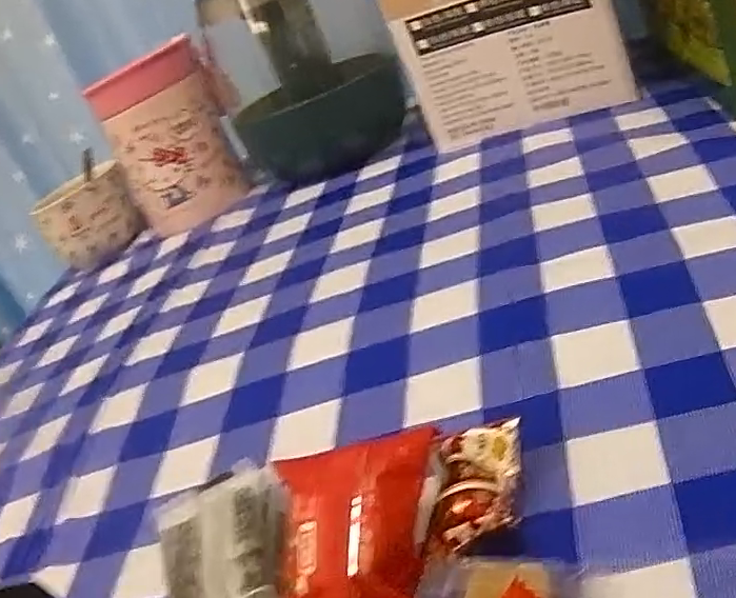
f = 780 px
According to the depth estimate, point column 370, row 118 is 55.1 cm from the camera.
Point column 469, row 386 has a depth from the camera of 28.0 cm.
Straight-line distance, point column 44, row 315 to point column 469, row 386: 43.8 cm.
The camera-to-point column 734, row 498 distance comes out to 19.0 cm.
